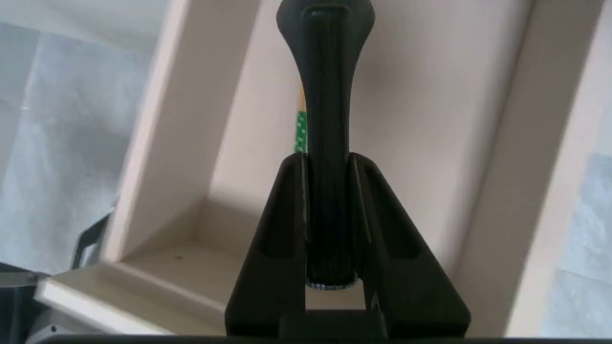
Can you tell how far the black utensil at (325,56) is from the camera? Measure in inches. 5
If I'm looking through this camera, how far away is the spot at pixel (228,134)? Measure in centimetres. 42
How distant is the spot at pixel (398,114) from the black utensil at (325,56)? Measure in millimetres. 262
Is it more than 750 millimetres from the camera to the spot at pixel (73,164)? Yes.
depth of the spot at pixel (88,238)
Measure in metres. 0.67
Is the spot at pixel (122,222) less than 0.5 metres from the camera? Yes.
